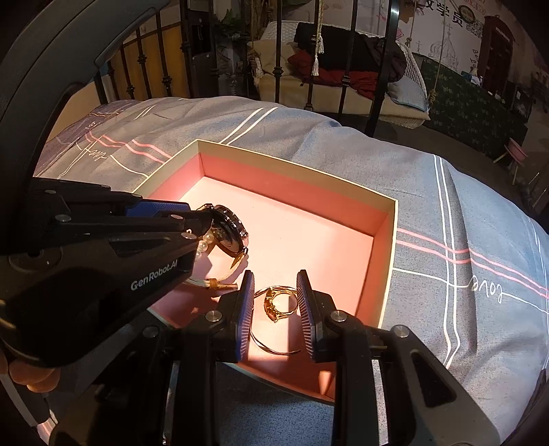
**how far the surface at (x=429, y=202) from the cushioned swing seat near (x=394, y=106)
Give it in centimetres. A rough figure will do. Not visible? Then just say missing.**
104

**What is the distance between the camera and the surface at (x=332, y=59), in centimetres? A rough figure will do.**
91

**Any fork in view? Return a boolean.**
false

**What's the distance from my viewpoint to the surface at (x=268, y=298), in centimetres? A rough figure will do.**
14

